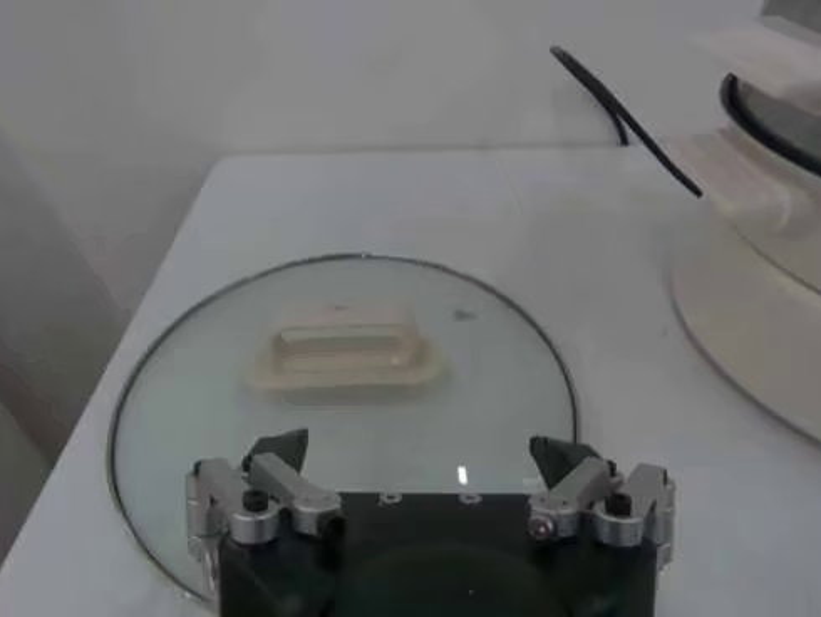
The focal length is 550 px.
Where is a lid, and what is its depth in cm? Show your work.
Position in the image: (413, 436)
Edges: (109, 472), (544, 336)
Span in the image = √((544 − 109)² + (472 − 336)²) = 456 px
Actual span ≈ 28.8 cm
Distance from the camera = focal length × actual span / span in the image = 550 × 28.8 / 456 = 34.7 cm
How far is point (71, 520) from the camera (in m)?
0.294
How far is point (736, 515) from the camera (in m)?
0.293
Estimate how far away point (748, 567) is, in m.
0.273
